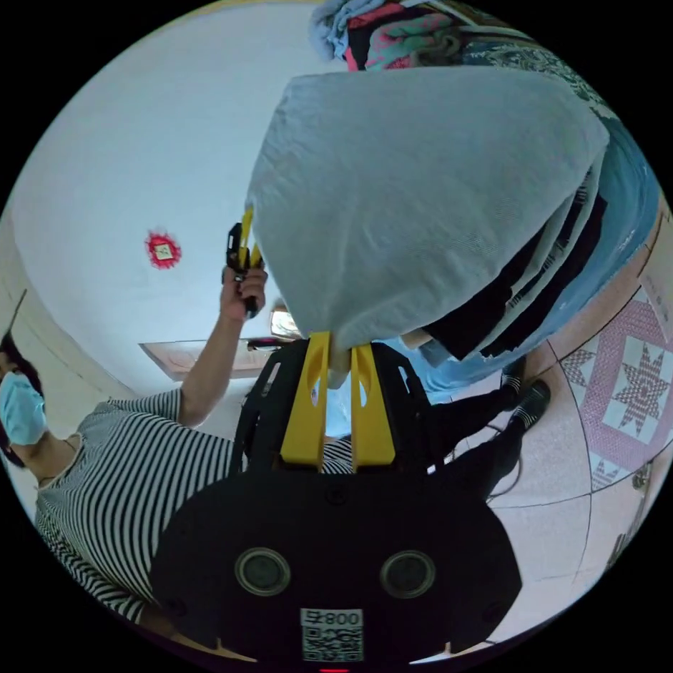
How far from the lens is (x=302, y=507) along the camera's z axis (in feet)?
0.131

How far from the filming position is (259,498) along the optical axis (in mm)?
41

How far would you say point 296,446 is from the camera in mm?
61

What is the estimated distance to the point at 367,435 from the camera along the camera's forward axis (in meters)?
0.066

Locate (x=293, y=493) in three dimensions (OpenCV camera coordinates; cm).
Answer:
(-1.2, 4.2, 4.3)

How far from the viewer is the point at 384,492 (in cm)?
4.3

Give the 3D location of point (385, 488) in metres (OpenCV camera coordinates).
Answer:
(0.013, 0.041, 0.045)

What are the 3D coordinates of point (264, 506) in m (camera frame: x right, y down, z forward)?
(-0.019, 0.044, 0.039)

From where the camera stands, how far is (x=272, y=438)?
0.203 ft

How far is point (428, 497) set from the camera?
41 mm

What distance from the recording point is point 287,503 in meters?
0.041

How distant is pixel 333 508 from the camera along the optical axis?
40 mm
